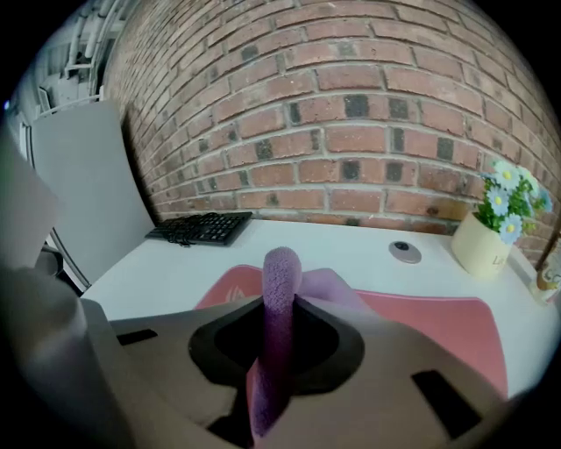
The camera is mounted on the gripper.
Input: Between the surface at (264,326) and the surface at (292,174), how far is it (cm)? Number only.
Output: 26.7
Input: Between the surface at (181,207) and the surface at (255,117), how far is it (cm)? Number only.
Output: 48.7
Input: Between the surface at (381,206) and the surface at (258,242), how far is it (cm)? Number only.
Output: 26.6
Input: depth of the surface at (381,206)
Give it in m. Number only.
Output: 0.233
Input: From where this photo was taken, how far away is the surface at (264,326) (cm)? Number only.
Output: 8.7
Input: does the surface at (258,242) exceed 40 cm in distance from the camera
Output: no
